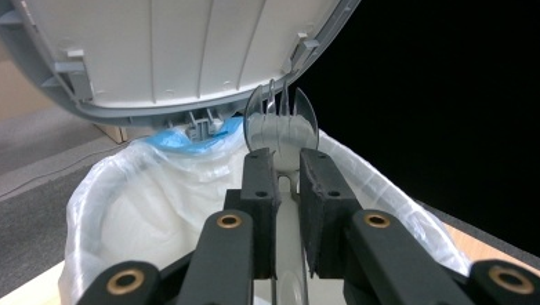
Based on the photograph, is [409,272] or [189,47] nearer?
[409,272]

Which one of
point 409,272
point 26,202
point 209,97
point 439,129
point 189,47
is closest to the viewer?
point 409,272

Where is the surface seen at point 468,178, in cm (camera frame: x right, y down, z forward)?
(38.1, 5.0, 58.1)

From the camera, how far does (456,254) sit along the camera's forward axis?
15.9cm

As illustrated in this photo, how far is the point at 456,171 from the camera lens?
589 mm

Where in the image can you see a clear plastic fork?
(282, 122)

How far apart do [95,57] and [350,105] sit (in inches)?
22.83

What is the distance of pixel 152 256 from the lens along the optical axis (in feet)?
0.81

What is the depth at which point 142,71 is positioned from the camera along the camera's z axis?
18.4 cm

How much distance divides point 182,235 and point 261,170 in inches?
7.69

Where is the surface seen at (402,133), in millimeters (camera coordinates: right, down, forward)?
(272, -40, 622)

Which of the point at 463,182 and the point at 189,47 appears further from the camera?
the point at 463,182

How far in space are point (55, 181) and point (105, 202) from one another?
4.933 ft

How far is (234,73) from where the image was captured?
0.731ft

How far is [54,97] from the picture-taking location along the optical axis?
6.42 inches

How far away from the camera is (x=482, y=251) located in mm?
470

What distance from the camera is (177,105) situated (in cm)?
21.9

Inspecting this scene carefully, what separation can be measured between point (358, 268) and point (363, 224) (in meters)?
0.01
